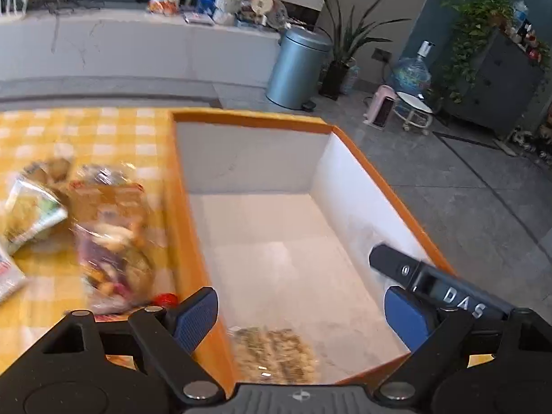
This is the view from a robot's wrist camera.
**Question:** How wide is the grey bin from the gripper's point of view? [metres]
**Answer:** roughly 0.22 meters

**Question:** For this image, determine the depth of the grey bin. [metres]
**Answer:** roughly 1.46 meters

